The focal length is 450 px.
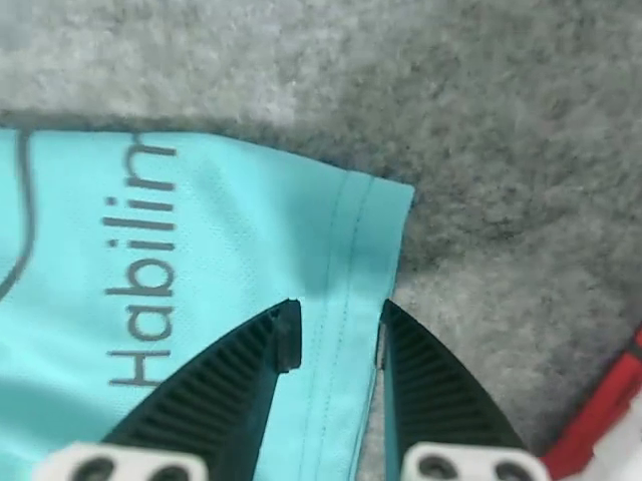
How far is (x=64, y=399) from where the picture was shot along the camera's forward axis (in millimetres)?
147

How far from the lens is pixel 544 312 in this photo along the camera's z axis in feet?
0.448

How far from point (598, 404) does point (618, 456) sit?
0.024 m

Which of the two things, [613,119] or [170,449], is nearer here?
[170,449]

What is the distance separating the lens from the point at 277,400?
5.99 inches

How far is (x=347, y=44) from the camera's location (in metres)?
0.112

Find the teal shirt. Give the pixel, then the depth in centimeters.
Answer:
[221, 251], 12.7 centimeters

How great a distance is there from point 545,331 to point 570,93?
0.228ft

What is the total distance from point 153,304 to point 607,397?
14.1cm

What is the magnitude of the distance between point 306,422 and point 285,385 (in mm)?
17

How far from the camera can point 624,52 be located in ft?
0.360

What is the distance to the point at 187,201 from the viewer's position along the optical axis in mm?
122

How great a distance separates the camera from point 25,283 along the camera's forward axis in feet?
0.431

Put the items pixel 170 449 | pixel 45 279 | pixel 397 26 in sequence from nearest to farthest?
pixel 170 449, pixel 397 26, pixel 45 279

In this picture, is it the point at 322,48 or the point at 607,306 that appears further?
the point at 607,306

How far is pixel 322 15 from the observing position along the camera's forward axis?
0.110 meters

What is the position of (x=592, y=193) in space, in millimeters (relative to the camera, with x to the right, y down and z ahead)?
(71, -13, 122)

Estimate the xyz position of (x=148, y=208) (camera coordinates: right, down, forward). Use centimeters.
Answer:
(-4.9, -0.9, 12.3)
